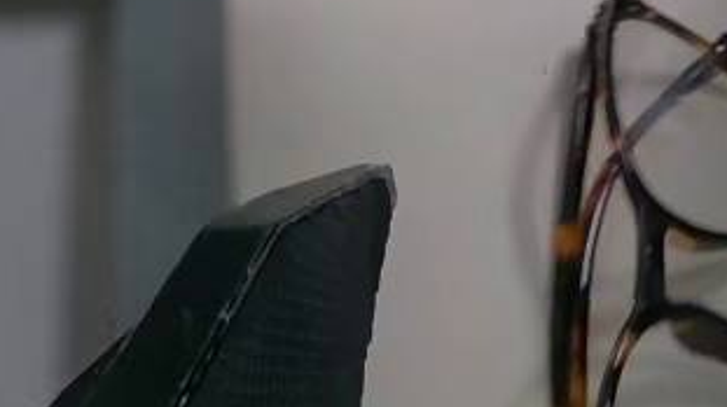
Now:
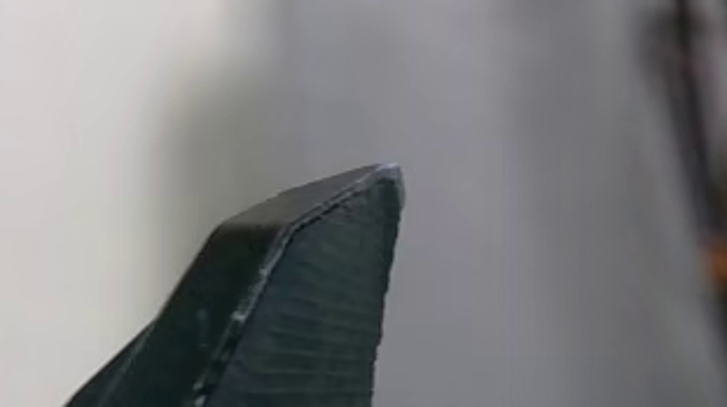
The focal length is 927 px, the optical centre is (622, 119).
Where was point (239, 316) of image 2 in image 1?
on the gripper
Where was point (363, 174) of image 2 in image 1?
on the gripper
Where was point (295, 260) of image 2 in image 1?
on the gripper
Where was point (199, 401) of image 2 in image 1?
on the gripper
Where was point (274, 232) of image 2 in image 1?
on the gripper
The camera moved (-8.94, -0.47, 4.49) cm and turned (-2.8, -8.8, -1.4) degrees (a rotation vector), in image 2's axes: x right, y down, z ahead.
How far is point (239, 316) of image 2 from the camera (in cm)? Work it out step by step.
Same point in image 1: it moves with the camera, so can't triangulate
Estimated depth ≈ 6.5 cm
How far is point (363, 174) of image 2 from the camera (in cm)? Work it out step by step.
Same point in image 1: it moves with the camera, so can't triangulate
Estimated depth ≈ 9.6 cm
